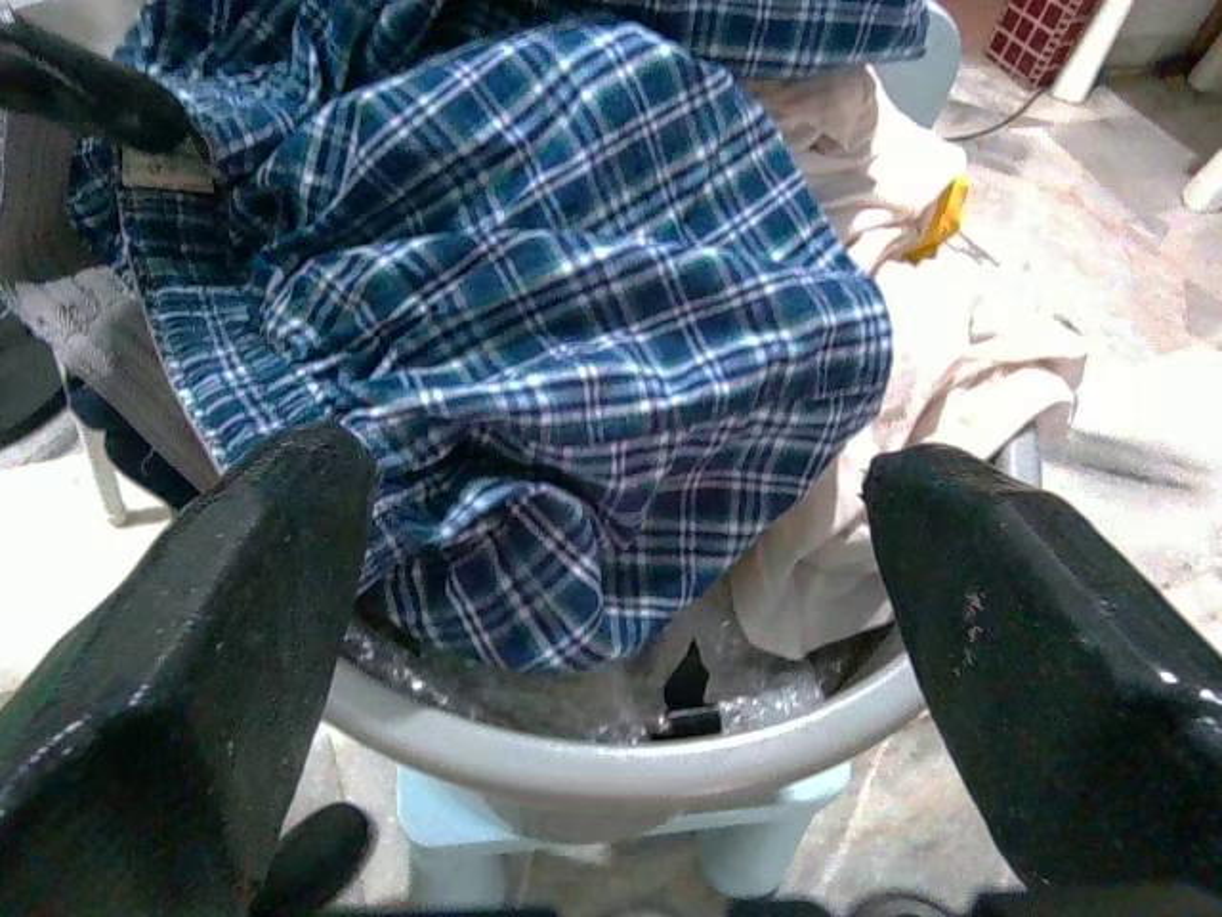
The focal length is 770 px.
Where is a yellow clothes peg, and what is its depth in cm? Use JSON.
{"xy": [936, 214], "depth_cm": 33.9}
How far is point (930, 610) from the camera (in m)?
0.087
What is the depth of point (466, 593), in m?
0.217
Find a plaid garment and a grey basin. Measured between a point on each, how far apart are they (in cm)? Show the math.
Plaid garment: pixel (571, 285), depth ≈ 20.3 cm
Grey basin: pixel (631, 755), depth ≈ 22.1 cm
Difference across the image ≈ 13.2 cm
Depth difference = 22.1 − 20.3 = 1.8 cm
Distance = √(difference across the image² + depth difference²) = √(13.2² + 1.8²) = 13.3 cm
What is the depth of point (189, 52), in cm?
23.4
